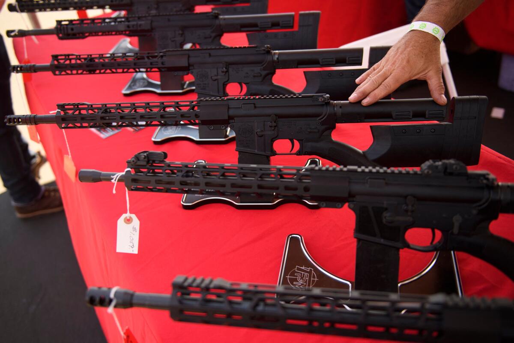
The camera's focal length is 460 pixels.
What's farther from the viewpoint: the brown shoe at pixel x=42, y=204 or the white wristband? the brown shoe
Tell me how wide the rifle barrel at pixel x=127, y=298 is. about 2.4cm
Whats the length of the black rifle at pixel x=300, y=126 about 92.5cm
